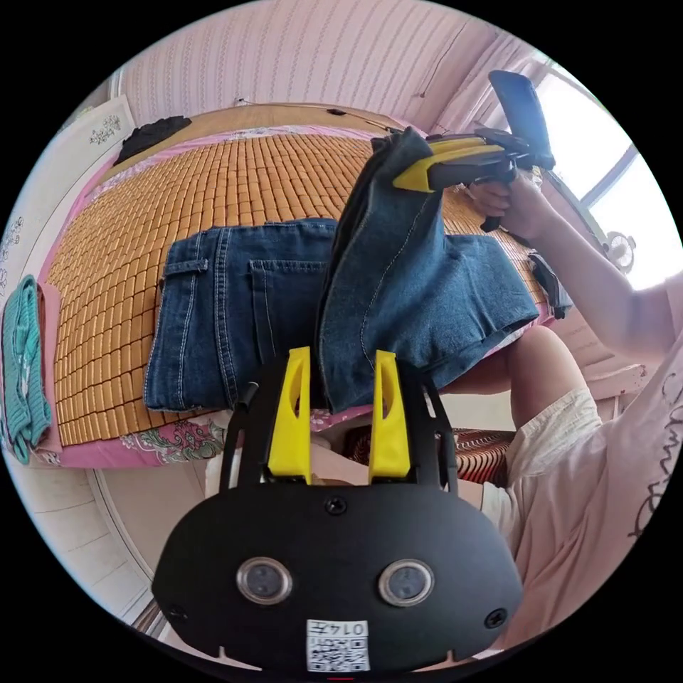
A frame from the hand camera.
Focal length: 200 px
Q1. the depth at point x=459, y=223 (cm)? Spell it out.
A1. fifty-four centimetres

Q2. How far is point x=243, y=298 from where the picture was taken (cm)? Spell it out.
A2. twenty-three centimetres

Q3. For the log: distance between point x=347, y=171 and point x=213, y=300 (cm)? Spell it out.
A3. sixty centimetres

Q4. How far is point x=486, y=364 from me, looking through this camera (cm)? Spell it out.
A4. sixty-two centimetres

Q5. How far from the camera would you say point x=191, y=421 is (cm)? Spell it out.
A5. twenty-two centimetres

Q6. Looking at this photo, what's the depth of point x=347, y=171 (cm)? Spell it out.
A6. forty-nine centimetres

